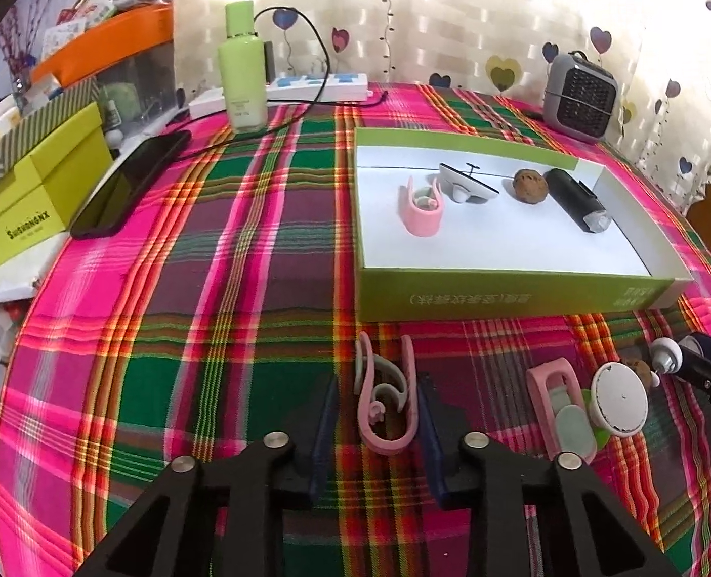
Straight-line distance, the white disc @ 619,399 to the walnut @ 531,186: 167 mm.
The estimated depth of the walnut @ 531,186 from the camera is 197 mm.
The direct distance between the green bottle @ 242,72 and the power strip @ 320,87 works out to 125 mm.
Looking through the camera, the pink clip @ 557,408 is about 96 mm away.
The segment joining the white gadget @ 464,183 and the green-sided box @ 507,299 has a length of 94 mm.
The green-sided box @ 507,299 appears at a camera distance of 132 mm.
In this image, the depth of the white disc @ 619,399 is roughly 85 mm.
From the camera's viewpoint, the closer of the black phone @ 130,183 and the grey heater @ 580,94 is the black phone.
